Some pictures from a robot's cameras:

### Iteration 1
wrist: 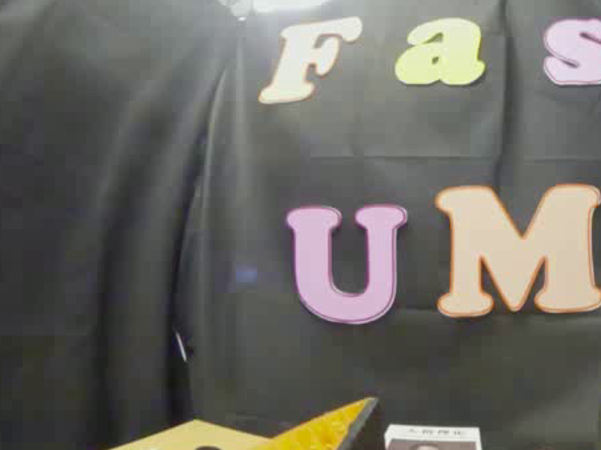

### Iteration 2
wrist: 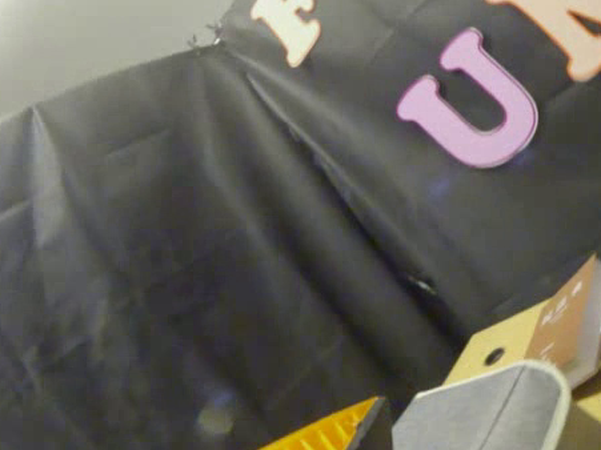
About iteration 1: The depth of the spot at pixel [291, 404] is 1.041 m.
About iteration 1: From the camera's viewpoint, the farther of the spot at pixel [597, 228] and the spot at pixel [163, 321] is the spot at pixel [163, 321].

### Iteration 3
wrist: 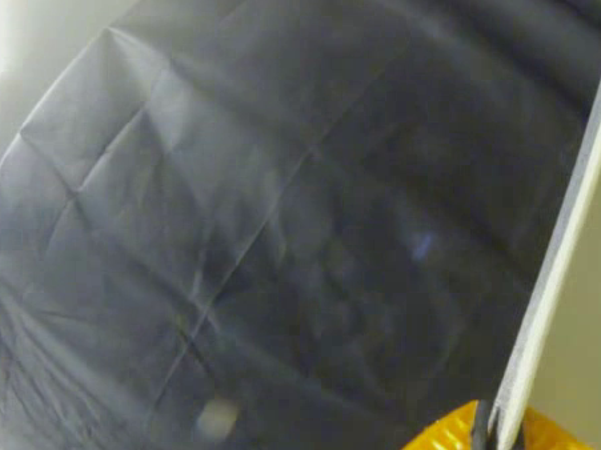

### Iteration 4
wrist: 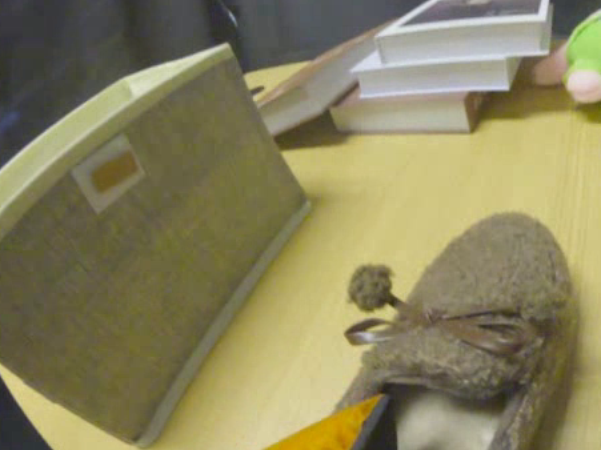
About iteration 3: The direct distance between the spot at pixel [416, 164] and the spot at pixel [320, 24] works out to 0.385 m.
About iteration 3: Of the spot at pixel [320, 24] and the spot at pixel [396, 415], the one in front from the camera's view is the spot at pixel [396, 415].
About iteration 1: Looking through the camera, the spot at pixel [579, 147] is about 0.820 m away.
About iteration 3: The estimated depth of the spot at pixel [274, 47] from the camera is 0.789 m.
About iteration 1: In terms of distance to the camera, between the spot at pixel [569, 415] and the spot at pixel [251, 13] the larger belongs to the spot at pixel [251, 13].
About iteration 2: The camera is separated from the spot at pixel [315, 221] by 1.197 m.
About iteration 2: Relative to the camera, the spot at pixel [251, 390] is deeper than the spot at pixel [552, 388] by 0.631 m.
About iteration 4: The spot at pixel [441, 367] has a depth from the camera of 0.144 m.
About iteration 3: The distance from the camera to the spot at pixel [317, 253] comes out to 0.700 m.
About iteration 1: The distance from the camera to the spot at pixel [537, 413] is 0.764 m.
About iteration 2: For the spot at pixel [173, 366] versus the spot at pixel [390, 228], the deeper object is the spot at pixel [390, 228].
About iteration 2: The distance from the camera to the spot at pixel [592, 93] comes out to 0.674 m.
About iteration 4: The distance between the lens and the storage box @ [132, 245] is 0.262 m.
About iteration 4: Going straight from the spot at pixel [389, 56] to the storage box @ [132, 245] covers 0.301 m.
